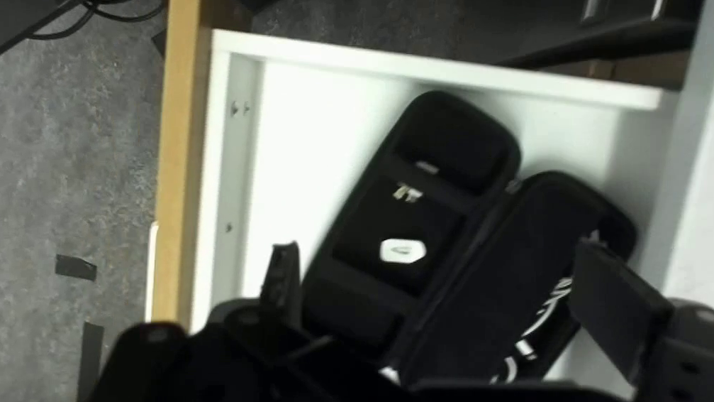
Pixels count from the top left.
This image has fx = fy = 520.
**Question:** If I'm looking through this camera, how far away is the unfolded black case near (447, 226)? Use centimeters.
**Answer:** 45.0 centimeters

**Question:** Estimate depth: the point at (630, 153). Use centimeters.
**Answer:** 40.1 centimeters

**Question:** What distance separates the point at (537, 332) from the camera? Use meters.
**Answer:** 0.462 meters

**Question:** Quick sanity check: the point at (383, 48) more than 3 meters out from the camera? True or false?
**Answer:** false

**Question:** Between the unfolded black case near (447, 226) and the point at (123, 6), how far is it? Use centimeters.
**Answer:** 100.5 centimeters

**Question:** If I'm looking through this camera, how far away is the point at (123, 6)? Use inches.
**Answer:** 44.3 inches

